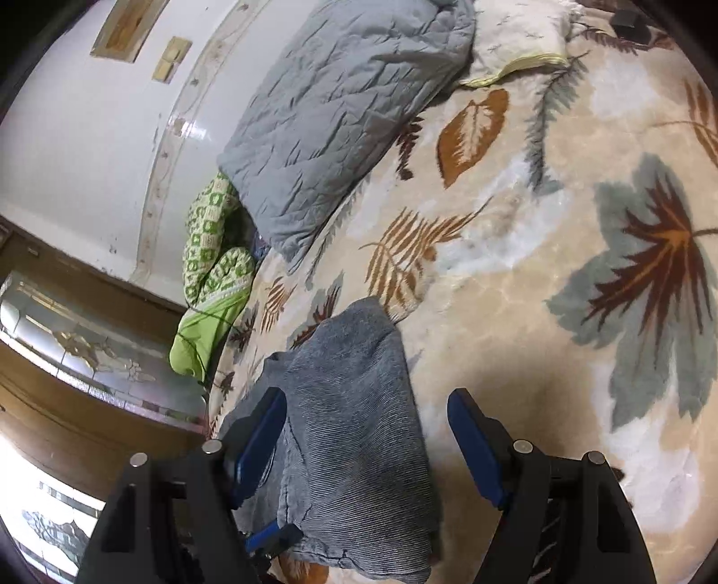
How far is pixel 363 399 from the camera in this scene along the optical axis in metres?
0.197

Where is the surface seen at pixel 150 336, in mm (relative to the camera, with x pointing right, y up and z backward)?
(-1018, -94, -1019)

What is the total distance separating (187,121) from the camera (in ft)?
2.035

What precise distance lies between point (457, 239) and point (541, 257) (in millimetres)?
62

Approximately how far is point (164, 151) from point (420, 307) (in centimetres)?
109.6

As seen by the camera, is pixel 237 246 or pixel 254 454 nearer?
pixel 254 454

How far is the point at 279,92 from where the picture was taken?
15.83 inches

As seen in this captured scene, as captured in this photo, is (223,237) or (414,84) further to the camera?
(223,237)

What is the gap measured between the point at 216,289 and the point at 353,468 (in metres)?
0.664

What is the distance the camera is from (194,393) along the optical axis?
1.054 meters

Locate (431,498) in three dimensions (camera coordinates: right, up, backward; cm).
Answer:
(4.1, -11.1, -13.8)

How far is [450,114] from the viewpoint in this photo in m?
0.296

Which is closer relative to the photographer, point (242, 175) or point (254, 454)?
point (254, 454)

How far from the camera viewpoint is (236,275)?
67.8 centimetres

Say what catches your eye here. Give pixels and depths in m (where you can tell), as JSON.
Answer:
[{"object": "wooden cabinet", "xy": [67, 360]}, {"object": "jeans", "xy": [355, 404], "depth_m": 0.198}]

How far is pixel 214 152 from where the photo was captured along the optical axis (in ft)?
2.432

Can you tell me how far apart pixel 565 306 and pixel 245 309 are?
2.378 feet

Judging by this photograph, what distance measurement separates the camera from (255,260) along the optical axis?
2.390 ft
